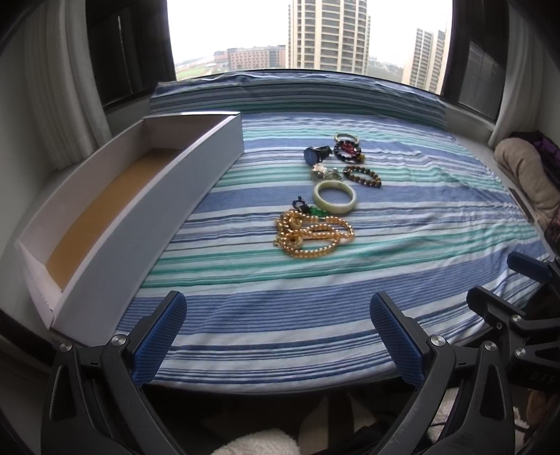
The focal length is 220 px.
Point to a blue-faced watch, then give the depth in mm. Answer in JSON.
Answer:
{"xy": [316, 155], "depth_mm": 420}

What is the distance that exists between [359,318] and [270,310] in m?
0.109

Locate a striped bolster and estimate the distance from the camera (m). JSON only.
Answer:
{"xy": [300, 95], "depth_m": 0.652}

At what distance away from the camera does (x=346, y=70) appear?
72.8 cm

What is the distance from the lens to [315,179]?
410 millimetres

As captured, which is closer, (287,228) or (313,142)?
(287,228)

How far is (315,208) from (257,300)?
6.97 inches

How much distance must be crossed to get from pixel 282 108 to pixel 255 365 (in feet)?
2.395

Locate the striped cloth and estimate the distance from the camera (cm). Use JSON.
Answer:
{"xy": [314, 315], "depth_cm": 24.1}

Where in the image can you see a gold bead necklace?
(313, 234)

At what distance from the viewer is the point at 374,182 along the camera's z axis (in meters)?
0.402

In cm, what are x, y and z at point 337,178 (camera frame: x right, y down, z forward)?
(11.3, -9.7, 41.5)

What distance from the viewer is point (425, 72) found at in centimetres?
68.8

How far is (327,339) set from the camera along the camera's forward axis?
221 mm

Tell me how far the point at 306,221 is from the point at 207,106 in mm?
584

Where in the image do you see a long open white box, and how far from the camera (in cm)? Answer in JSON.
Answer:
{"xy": [119, 223], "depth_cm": 20.7}

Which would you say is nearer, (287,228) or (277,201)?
(287,228)

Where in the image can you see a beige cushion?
(527, 173)

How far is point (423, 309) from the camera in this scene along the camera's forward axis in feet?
0.768

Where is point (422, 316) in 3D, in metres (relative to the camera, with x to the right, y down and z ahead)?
(0.189, 0.117, 0.228)

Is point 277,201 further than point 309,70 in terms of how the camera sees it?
No

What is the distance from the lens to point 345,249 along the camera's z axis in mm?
303

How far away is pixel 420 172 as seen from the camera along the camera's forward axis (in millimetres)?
451
